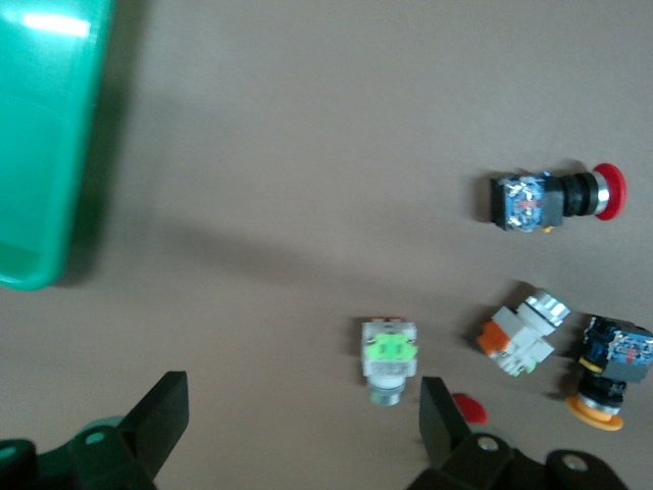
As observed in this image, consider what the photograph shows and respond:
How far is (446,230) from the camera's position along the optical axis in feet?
0.950

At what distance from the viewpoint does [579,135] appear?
0.888 feet

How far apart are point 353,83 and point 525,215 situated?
144 millimetres

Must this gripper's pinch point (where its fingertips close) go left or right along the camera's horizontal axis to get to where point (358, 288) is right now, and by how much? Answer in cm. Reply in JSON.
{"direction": "right", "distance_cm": 3.2}

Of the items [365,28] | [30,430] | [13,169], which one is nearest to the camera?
[365,28]

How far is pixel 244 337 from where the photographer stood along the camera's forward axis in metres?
0.312

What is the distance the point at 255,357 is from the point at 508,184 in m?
0.227

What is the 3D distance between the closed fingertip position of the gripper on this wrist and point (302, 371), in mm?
161

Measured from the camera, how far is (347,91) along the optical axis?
0.263 meters

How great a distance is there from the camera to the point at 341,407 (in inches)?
13.01

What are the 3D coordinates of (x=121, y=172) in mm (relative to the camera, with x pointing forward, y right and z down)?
(276, -146, -54)

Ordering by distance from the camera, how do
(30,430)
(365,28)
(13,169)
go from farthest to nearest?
(30,430) → (13,169) → (365,28)

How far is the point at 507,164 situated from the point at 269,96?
171 millimetres

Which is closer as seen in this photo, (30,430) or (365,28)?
(365,28)

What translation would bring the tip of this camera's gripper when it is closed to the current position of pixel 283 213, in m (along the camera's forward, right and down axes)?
(0.122, -0.023, -0.088)

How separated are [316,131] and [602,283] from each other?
24.5 cm

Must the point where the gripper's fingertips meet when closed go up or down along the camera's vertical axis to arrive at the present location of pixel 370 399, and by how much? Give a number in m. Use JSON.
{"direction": "down", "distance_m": 0.063}

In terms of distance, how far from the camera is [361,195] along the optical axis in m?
0.282

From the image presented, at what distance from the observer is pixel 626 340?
0.284 meters

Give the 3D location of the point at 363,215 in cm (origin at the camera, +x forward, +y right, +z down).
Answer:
(28.6, 2.5, -2.4)

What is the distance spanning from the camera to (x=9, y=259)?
280 mm

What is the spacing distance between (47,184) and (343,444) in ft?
1.011

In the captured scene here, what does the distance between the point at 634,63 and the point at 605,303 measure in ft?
0.563

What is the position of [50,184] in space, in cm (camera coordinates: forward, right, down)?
(27.8, -19.8, -4.6)

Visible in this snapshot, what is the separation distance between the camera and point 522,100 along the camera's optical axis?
0.265 metres

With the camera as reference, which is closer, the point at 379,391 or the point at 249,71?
the point at 249,71

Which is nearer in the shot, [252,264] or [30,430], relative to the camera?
[252,264]
